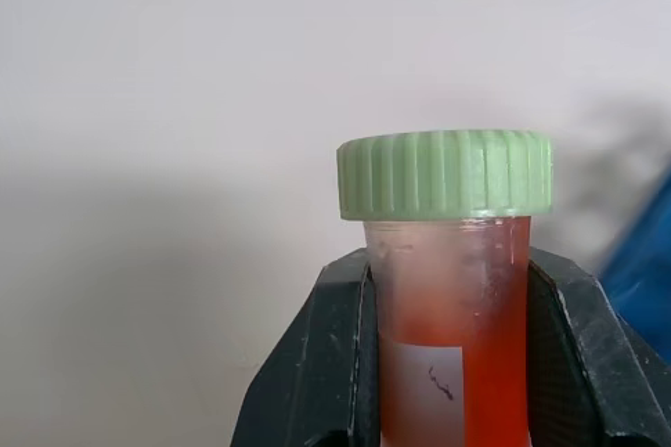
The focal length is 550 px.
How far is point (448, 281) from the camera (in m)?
0.08
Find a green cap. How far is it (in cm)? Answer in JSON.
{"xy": [435, 175], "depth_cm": 7.3}
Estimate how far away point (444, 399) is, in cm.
7.6
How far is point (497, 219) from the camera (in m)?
0.08
